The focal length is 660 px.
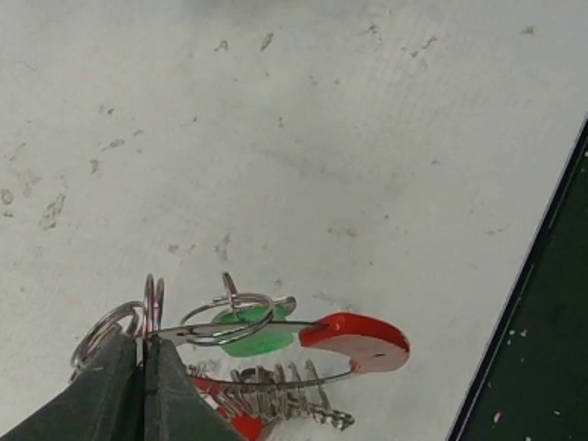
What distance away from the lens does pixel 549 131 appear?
327mm

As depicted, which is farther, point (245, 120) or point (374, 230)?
point (245, 120)

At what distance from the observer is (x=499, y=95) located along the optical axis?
1.101 feet

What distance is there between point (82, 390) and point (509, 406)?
0.757ft

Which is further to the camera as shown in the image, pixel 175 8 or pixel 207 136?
pixel 175 8

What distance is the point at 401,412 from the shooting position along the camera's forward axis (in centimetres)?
29.4

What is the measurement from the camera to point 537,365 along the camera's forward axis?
29.4 cm

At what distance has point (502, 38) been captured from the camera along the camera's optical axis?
34.5 cm

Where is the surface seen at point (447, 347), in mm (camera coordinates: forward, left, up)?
(301, -65, -56)

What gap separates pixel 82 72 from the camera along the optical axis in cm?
37.1

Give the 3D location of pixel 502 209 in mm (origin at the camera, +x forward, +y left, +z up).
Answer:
(318, -91, 4)

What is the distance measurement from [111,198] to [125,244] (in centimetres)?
2.8

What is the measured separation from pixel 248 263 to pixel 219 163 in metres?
0.056

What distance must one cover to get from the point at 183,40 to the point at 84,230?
0.391 feet

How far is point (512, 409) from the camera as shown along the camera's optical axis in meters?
0.289

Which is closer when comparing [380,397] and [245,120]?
[380,397]

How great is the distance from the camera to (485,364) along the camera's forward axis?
29.7 cm

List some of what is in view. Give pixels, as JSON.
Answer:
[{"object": "glossy red sleeve", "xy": [357, 338]}, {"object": "keyring", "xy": [294, 390]}]
